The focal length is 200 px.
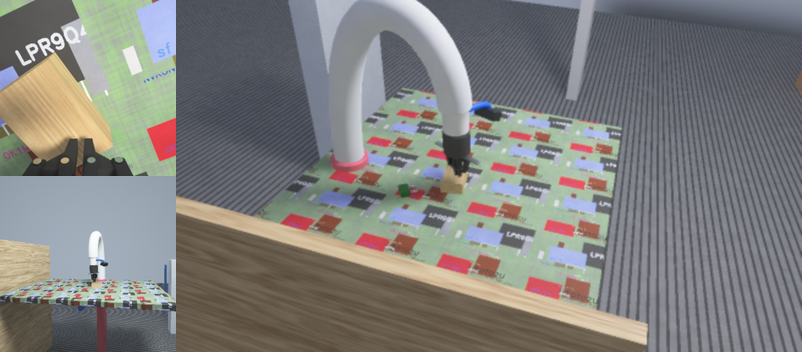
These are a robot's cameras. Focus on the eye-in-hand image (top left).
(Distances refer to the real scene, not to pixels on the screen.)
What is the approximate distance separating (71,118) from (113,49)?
0.060 meters

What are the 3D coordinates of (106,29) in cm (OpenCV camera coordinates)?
(1.3, -4.3, 14.9)

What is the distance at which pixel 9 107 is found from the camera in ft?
0.457

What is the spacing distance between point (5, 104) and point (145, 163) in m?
0.134

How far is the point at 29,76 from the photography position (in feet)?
0.432

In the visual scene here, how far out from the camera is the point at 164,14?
14.4 centimetres

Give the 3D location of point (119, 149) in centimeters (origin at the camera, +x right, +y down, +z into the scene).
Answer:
(2.9, 5.5, 18.4)

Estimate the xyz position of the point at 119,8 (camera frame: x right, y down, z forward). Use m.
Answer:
(0.022, -0.056, 0.144)

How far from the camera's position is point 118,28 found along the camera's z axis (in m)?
0.149

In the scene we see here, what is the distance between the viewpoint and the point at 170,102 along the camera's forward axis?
16.8 cm

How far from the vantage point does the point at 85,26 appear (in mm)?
149

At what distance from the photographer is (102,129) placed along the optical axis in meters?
0.148

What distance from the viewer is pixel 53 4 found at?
144 millimetres

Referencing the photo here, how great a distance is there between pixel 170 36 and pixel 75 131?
98mm

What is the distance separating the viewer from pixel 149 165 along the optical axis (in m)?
0.189
